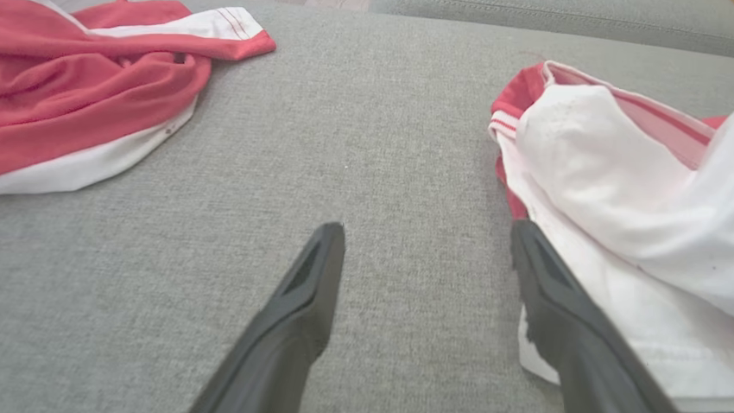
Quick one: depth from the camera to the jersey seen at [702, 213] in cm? 12.8cm
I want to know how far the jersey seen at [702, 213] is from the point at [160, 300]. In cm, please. 19.4cm
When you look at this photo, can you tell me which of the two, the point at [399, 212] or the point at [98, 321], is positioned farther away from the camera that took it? the point at [399, 212]
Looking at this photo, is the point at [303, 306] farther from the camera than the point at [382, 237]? no
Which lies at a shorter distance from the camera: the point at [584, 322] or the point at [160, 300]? the point at [584, 322]
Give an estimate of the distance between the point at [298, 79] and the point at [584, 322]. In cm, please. 23.8cm
